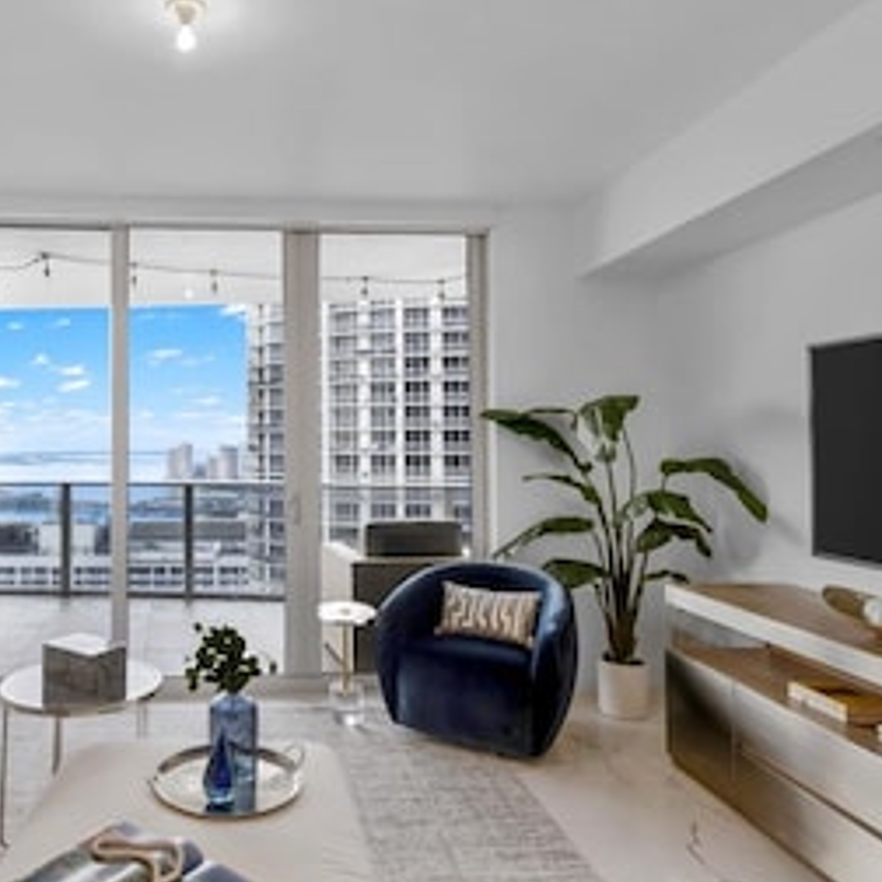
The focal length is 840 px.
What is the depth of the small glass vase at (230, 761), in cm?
223.2
